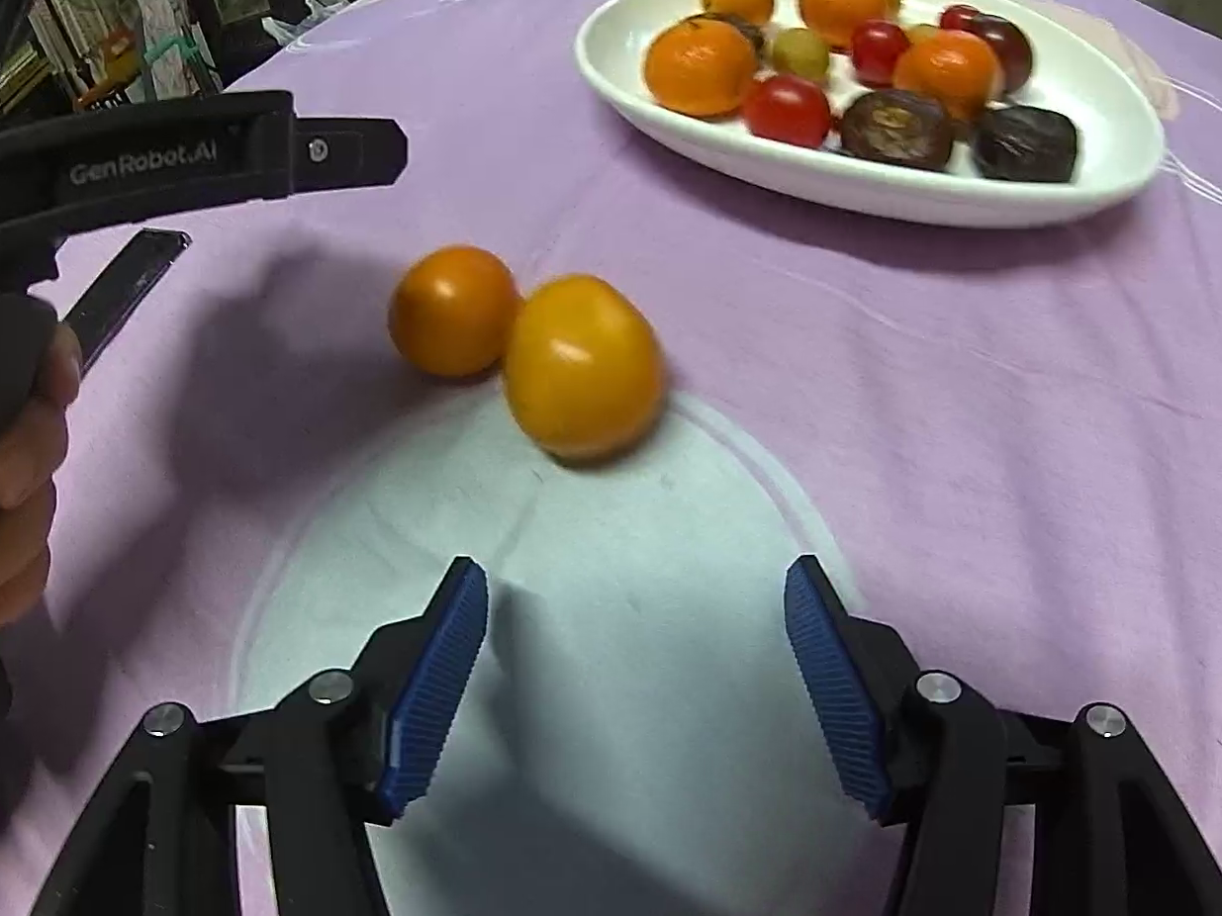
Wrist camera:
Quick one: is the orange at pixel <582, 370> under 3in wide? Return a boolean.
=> true
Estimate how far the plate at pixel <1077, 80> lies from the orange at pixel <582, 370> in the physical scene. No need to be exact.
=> 11in
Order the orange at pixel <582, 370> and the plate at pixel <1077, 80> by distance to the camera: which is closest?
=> the orange
